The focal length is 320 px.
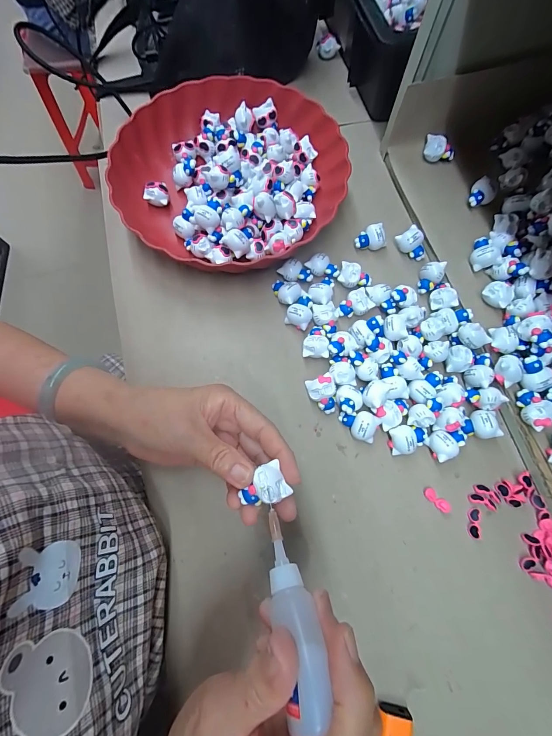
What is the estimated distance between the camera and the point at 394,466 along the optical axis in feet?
0.967

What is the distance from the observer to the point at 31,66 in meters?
0.905

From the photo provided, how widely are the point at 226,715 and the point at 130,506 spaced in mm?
136

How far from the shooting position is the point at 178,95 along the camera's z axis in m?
0.371

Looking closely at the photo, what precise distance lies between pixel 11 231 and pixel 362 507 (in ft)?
6.396

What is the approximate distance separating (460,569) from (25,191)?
199.4 centimetres

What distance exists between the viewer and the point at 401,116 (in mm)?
345

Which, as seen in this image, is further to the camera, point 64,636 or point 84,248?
point 84,248

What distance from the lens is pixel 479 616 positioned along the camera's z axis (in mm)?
260

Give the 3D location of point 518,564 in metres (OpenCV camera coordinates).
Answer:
(0.203, 0.164, 0.271)

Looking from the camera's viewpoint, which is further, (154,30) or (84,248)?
(84,248)

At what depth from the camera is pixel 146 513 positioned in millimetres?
248

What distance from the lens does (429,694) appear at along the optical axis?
0.244 metres

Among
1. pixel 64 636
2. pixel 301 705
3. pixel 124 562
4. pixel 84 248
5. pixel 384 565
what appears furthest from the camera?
pixel 84 248

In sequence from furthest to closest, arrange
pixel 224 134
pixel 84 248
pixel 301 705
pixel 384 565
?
pixel 84 248 > pixel 224 134 > pixel 384 565 > pixel 301 705

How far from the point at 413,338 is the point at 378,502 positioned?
0.154m

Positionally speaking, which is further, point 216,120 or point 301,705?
point 216,120

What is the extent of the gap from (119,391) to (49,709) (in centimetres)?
17.1

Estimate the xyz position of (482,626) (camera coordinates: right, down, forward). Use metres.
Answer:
(0.165, 0.206, 0.258)

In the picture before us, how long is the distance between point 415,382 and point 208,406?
18.9 cm

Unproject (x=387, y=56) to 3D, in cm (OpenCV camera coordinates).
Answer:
(12.8, -35.8, 37.2)

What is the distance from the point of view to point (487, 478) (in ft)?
0.956

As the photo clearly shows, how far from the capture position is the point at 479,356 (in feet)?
1.013
